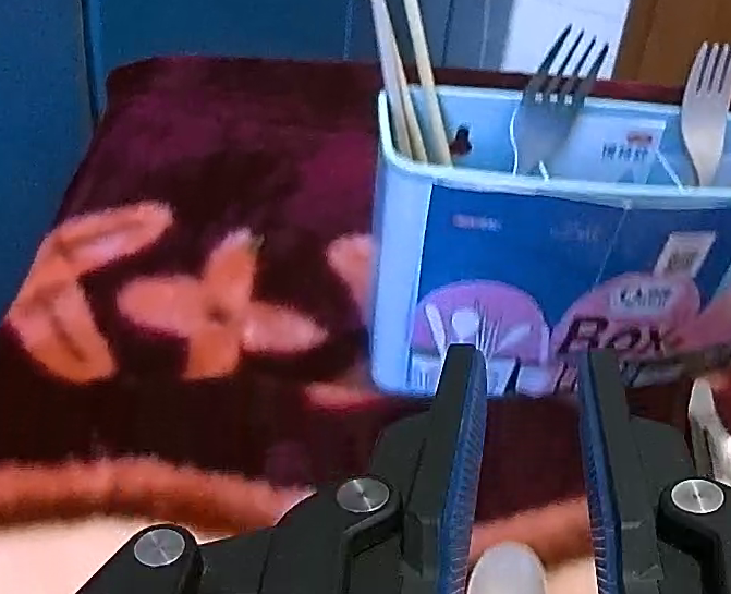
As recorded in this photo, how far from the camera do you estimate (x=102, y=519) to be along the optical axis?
0.235 meters

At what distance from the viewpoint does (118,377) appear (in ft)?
0.948

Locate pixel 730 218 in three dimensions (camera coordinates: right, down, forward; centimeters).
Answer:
(13.0, -2.6, 21.5)

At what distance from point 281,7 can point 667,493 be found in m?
0.843

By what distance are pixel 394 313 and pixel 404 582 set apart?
189mm

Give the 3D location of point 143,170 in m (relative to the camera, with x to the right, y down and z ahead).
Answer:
(-0.141, -0.072, 0.399)

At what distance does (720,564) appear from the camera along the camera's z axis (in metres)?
0.063

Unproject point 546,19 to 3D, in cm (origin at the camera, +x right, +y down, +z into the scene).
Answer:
(43.8, -69.6, 154.1)

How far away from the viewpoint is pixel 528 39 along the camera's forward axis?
1.601 metres

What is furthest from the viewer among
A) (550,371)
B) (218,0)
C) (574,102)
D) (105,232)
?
(218,0)

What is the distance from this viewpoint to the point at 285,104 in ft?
1.549

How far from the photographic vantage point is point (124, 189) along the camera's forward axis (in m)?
0.382

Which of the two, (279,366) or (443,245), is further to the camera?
(279,366)

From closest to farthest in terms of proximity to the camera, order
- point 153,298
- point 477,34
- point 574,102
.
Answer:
1. point 574,102
2. point 153,298
3. point 477,34

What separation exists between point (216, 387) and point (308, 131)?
0.711 ft

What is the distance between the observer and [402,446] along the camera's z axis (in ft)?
0.321

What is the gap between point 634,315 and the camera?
250 mm

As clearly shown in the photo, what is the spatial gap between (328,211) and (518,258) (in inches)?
6.79

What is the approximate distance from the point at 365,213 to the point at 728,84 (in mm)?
209

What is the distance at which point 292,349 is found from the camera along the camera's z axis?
31.8cm

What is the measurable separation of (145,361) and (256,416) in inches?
2.86

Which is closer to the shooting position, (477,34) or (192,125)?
(192,125)

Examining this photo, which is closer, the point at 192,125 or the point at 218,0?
the point at 192,125
